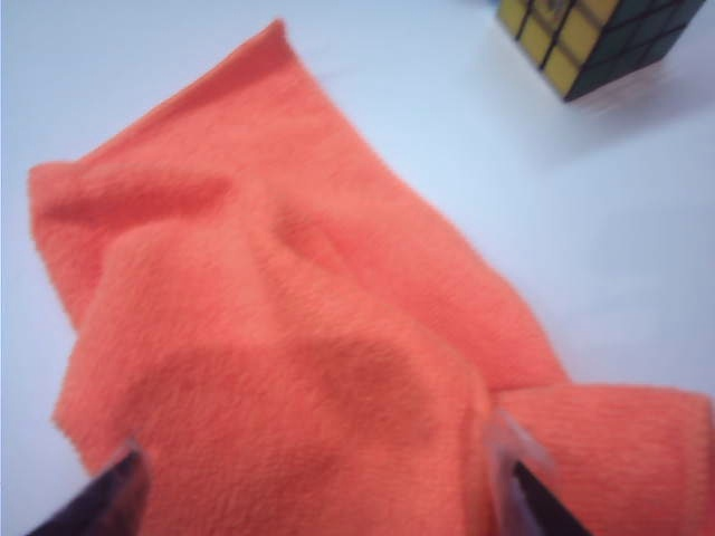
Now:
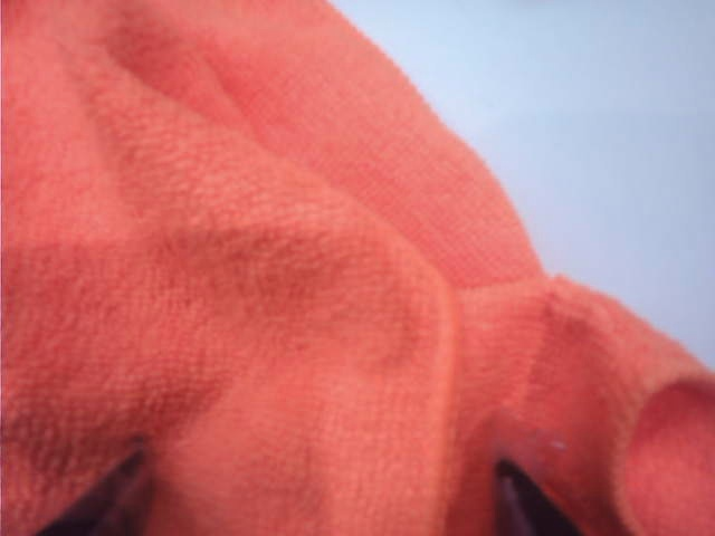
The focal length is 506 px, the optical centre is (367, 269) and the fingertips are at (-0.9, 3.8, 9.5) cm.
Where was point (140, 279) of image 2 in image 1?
[281, 373]
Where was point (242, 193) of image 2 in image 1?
[346, 313]
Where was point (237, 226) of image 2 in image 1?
[341, 334]
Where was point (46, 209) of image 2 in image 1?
[225, 329]
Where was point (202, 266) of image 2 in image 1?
[320, 362]
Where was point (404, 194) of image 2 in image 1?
[459, 314]
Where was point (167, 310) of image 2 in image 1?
[296, 395]
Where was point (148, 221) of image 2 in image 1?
[288, 334]
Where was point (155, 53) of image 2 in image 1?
[299, 233]
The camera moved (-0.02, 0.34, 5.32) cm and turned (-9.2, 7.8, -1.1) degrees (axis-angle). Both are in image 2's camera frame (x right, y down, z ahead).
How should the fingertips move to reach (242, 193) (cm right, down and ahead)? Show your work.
In image 1: (346, 313)
Lens distortion: small
With the camera's turn undone = (346, 313) rotated by (9.2, -7.8, 1.1) degrees = (276, 230)
Disparity in y = 230 - 193 = 37 px
Pixels from centre = 230 - 269 = -39 px
Depth = (focal length * move down - pixels from centre * move ahead) / disparity = (506 * 0.34 - (-39) * 5.32) / 37 = (172.04 - (-207.48)) / 37 = 379.52 / 37 = 10.3 cm
Right of the camera = (x - centre x) * depth / focal length = (242 - 367) * 10.3 / 506 = -2.5 cm
Down from the camera = (y - centre y) * depth / focal length = (193 - 269) * 10.3 / 506 = -1.5 cm
Offset = (right, down, depth) - fingertips = (-2.5, -1.5, 10.3) - (-0.9, 3.8, 9.5) = (-1.6, -5.3, 0.8) cm
Between the fingers? no
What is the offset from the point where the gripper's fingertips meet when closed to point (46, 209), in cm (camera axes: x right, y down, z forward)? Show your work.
In image 1: (225, 329)
Lens distortion: small
With the camera's turn undone = (225, 329) rotated by (9.2, -7.8, 1.1) degrees = (148, 245)
Disparity in x = 148 - 46 = 102 px
Pixels from centre = 148 - 367 = -219 px
Depth = (focal length * move right - pixels from centre * move ahead) / disparity = (506 * (-0.02) - (-219) * 5.32) / 102 = (-10.12 - (-1165.08)) / 102 = 1154.96 / 102 = 11.3 cm
Right of the camera = (x - centre x) * depth / focal length = (46 - 367) * 11.3 / 506 = -7.2 cm
Down from the camera = (y - centre y) * depth / focal length = (209 - 269) * 11.3 / 506 = -1.3 cm
Offset = (right, down, depth) - fingertips = (-7.2, -1.3, 11.3) - (-0.9, 3.8, 9.5) = (-6.3, -5.1, 1.8) cm
Between the fingers? no
